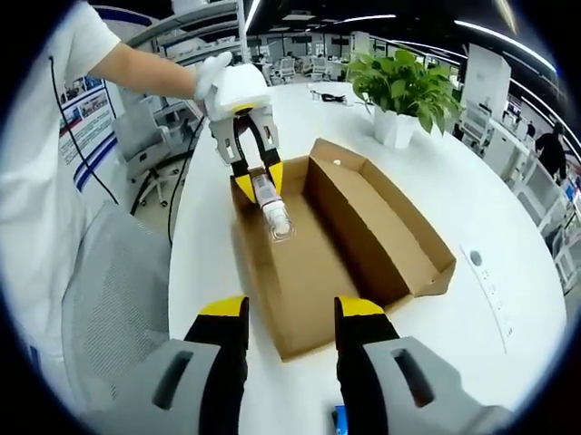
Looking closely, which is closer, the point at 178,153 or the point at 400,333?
the point at 400,333

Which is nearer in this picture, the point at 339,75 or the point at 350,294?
the point at 350,294

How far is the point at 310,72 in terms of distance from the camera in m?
4.484

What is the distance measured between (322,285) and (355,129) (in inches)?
23.14

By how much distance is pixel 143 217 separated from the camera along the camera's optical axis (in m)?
1.439

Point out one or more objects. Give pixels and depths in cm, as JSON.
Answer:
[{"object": "potted green plant", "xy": [405, 94], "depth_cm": 37.2}, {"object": "table", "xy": [454, 182], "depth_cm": 41.8}, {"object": "shoe box", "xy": [314, 273], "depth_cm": 28.6}, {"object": "bottle", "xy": [272, 209], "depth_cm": 22.1}]

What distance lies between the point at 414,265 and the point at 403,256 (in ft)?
0.079

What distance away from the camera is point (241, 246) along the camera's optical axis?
332 millimetres

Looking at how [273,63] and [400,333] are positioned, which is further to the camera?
[273,63]

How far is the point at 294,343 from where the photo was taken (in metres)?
0.215

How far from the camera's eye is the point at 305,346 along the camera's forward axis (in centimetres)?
21.1

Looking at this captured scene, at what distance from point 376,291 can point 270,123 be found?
0.273 m

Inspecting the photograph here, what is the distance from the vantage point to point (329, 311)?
0.796 feet

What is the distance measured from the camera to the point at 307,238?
33.0 cm

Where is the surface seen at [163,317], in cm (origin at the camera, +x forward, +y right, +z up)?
(24.3, -22.4, -18.3)

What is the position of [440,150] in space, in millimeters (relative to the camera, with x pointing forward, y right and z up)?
(541, 574, 243)

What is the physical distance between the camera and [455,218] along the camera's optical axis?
0.332 metres

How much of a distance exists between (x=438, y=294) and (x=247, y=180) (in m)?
0.275
